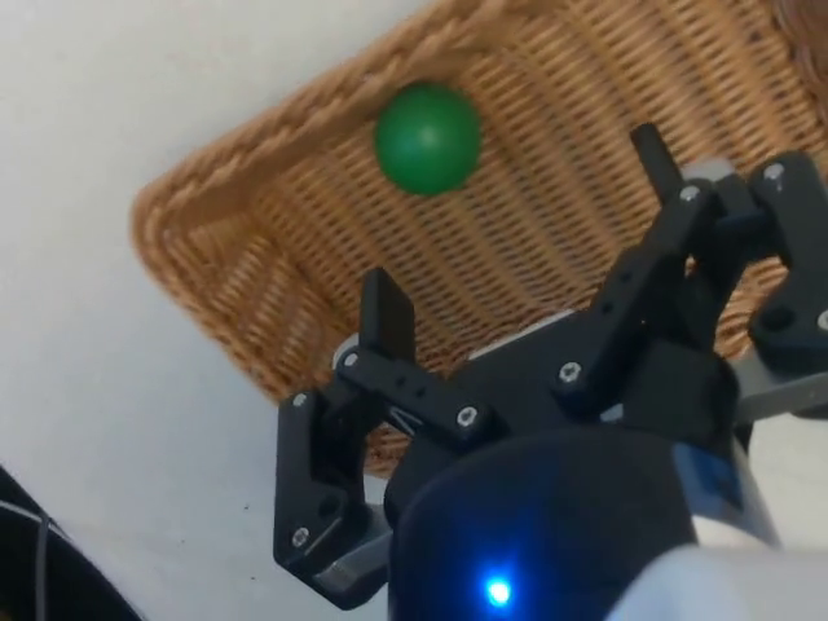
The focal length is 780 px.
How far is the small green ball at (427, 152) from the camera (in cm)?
29.8
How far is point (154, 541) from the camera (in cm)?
59.0
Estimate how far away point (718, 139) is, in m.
0.330
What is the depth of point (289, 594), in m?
0.614
